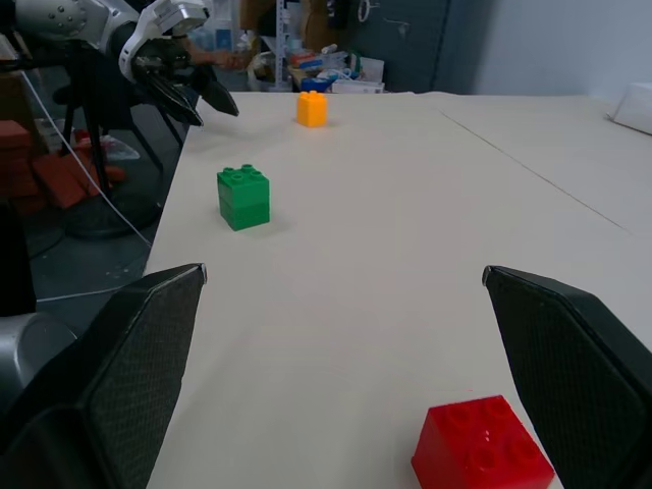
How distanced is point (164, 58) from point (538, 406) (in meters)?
0.470

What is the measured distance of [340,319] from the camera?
237mm

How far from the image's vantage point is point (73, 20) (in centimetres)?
41.7

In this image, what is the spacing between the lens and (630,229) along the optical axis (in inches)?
13.65

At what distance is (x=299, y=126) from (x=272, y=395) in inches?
16.96

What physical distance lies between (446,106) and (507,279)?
2.245 feet

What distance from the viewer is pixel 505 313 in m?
0.092

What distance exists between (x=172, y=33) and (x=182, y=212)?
0.726ft

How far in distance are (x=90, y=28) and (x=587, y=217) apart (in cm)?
53.7

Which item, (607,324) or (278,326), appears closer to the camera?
(607,324)

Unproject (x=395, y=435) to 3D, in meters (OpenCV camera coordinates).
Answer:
(0.033, 0.084, 0.176)

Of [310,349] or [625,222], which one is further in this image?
[625,222]

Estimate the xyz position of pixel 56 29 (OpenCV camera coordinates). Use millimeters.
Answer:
(-276, -225, 416)

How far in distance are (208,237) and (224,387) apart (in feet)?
0.465

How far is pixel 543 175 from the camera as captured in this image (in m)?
0.441

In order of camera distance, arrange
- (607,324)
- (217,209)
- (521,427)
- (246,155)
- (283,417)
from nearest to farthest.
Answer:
(607,324), (521,427), (283,417), (217,209), (246,155)

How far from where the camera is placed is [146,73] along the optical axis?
41.7 cm

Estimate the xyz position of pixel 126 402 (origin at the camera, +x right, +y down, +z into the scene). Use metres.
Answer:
(-0.029, 0.024, 0.061)

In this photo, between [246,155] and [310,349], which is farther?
[246,155]

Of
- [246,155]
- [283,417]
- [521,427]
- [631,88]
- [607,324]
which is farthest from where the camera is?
[631,88]

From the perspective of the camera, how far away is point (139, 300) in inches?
2.79

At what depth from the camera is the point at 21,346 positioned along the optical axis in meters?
0.290

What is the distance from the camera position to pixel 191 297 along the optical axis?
0.092 metres
